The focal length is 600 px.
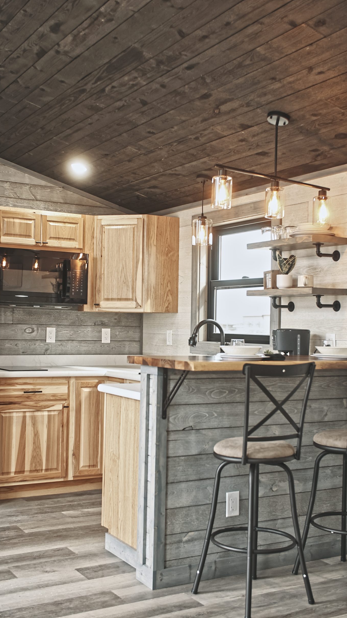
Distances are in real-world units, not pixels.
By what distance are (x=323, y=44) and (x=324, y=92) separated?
0.35m

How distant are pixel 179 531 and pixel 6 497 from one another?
1916 mm

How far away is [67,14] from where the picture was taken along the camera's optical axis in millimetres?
2721

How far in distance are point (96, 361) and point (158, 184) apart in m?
1.60

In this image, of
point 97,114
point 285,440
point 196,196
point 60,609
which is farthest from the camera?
point 196,196

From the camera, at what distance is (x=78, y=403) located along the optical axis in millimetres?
4366

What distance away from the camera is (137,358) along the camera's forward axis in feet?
8.77

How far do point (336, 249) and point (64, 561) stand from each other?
2225 millimetres

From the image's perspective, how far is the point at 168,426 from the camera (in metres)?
2.68

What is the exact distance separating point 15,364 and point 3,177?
1492 millimetres

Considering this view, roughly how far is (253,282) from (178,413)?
1.79 meters

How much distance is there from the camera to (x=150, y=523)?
2651 mm

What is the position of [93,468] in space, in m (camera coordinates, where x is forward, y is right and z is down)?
(4.40, -0.59, 1.17)

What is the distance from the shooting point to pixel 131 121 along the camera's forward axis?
11.8ft

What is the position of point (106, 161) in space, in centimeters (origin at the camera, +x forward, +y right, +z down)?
(430, -48, -106)

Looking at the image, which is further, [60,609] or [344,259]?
[344,259]

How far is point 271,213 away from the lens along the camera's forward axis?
2916 millimetres

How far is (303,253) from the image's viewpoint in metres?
3.66

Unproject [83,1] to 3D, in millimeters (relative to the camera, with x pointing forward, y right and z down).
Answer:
(2593, -391, -1341)

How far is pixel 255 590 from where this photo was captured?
8.66 feet

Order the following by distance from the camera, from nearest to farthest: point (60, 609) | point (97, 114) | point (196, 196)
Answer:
point (60, 609) < point (97, 114) < point (196, 196)

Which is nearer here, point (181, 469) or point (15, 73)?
point (181, 469)

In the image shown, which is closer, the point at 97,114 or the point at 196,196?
the point at 97,114
